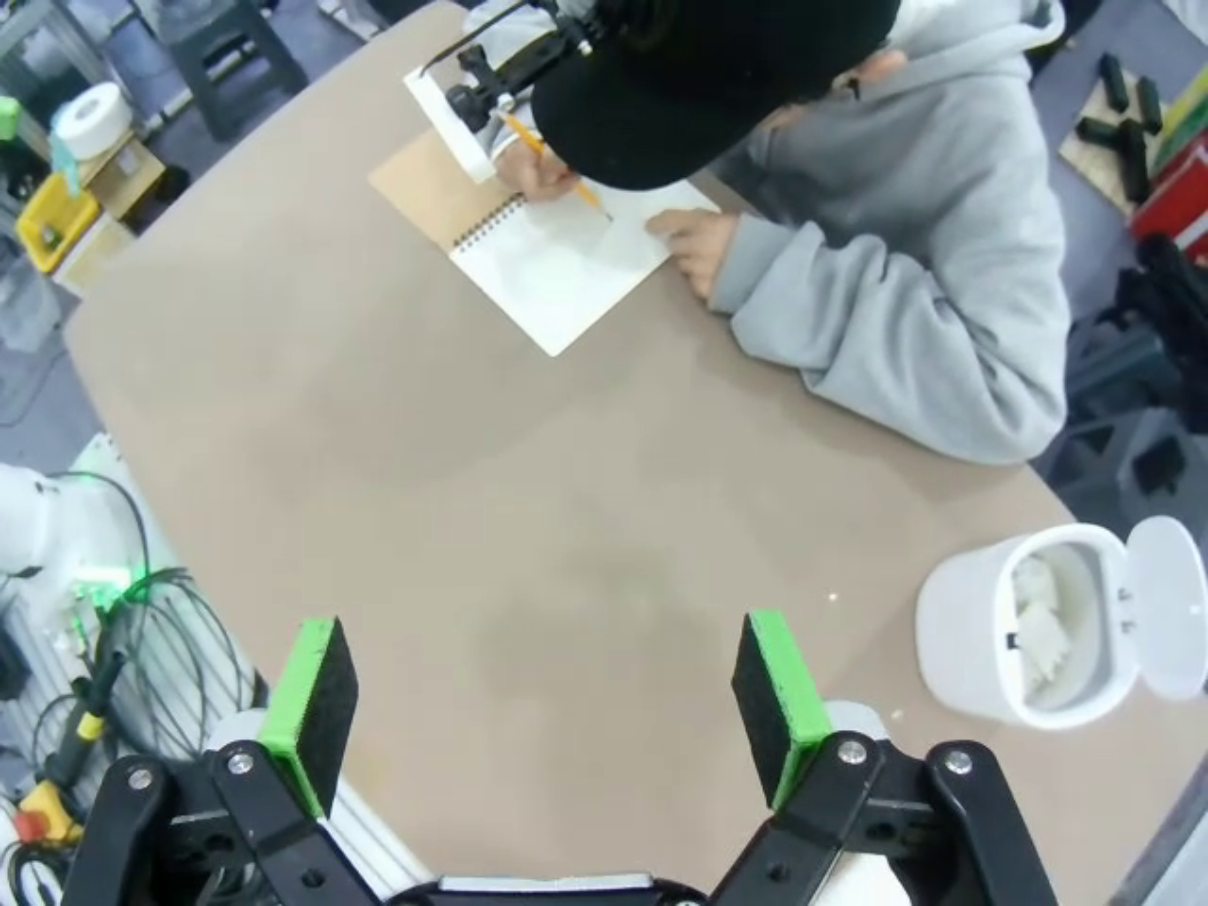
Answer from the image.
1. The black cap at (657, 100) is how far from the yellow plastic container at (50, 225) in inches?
83.2 inches.
